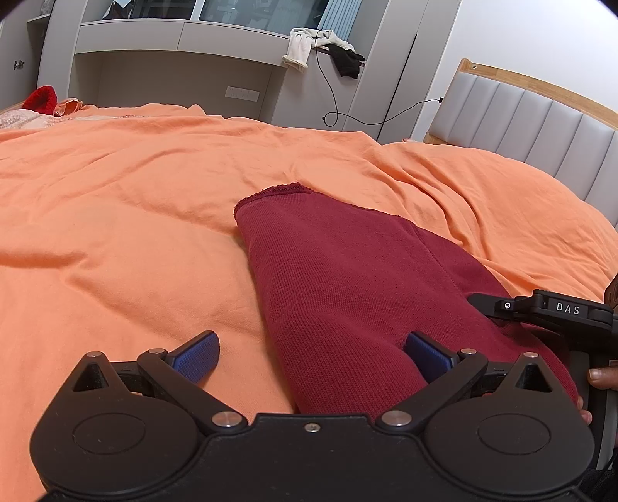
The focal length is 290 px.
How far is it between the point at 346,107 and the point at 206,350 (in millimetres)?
1869

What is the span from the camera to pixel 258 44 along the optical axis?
1.259 meters

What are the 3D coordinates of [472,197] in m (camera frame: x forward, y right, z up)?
(0.469, 0.291, 0.127)

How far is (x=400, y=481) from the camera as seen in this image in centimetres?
4.3

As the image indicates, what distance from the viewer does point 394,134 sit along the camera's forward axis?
6.061ft

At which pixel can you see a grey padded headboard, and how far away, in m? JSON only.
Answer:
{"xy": [521, 112], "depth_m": 0.887}

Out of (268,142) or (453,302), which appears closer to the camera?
(453,302)

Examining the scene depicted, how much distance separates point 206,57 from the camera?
1.567 m

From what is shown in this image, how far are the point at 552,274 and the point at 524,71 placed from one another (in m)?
1.450

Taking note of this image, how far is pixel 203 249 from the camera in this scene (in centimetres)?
20.6

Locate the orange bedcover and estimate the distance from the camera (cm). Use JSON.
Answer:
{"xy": [134, 216], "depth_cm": 21.0}

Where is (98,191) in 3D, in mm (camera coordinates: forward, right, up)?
(222, -219, 75)

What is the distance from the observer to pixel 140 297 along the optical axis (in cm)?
14.8

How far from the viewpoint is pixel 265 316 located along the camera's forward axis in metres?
0.162

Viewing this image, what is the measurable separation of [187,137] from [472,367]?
0.455 m

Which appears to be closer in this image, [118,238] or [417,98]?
[118,238]

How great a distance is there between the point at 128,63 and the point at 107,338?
230.4 centimetres

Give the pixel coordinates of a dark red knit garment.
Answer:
(347,278)

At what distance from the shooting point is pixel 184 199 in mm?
253

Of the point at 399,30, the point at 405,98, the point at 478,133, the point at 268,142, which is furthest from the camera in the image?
the point at 405,98
